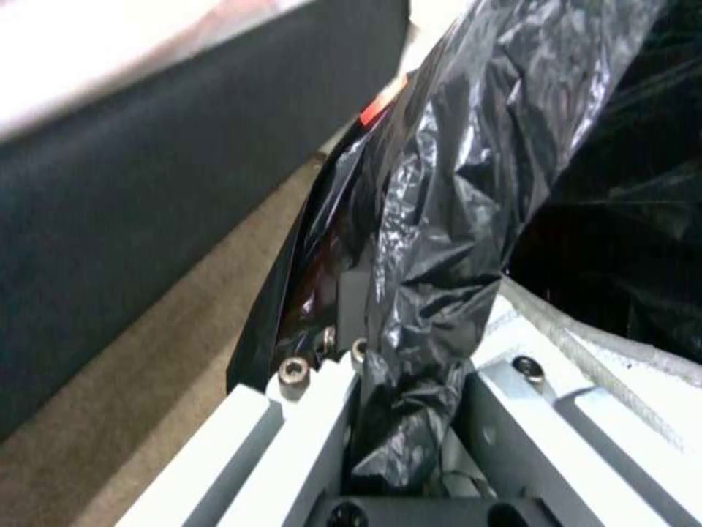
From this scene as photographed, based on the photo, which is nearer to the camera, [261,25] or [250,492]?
[250,492]

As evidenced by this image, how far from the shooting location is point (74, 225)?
246 millimetres

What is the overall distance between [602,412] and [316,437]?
60 mm

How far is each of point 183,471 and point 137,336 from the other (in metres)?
0.502

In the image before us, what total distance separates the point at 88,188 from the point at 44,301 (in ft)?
0.218

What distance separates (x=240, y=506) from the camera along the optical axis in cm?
6.1

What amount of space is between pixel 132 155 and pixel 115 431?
29.6 cm

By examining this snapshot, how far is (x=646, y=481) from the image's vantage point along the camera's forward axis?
2.51 inches

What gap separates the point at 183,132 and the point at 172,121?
1.3cm

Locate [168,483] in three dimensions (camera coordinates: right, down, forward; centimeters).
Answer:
(-3.3, 3.0, 6.5)

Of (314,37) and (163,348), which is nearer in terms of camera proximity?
(314,37)

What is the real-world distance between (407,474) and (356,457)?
0.012m

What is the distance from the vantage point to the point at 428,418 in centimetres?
7.9

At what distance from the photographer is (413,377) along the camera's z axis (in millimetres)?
80

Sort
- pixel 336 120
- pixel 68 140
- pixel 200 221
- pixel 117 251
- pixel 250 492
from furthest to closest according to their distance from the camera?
pixel 336 120
pixel 200 221
pixel 117 251
pixel 68 140
pixel 250 492

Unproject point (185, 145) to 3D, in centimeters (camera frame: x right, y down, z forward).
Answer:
(-13.8, -7.5, 29.9)

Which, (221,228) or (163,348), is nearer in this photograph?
(221,228)

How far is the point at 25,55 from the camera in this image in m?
0.183

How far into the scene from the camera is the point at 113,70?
230 mm

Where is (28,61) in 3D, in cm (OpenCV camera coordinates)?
(-16.6, -7.9, 18.5)

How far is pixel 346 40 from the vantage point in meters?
0.437

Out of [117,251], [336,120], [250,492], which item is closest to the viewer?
[250,492]

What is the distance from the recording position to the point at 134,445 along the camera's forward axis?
428mm
